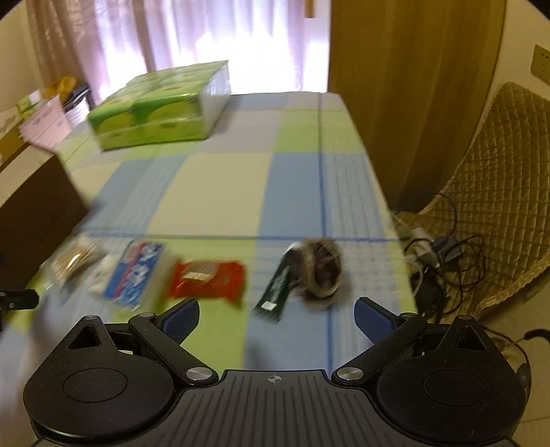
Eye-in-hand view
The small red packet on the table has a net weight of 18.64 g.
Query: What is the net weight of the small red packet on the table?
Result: The net weight of the small red packet is 18.64 g.
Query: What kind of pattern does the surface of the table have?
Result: The table has broad stripes in blue and pale tones.
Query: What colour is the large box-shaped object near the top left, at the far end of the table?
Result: Green.
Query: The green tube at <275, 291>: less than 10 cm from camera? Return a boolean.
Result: false
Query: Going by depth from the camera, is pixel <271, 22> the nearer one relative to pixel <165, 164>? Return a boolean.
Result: false
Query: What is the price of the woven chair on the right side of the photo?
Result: It cannot be determined.
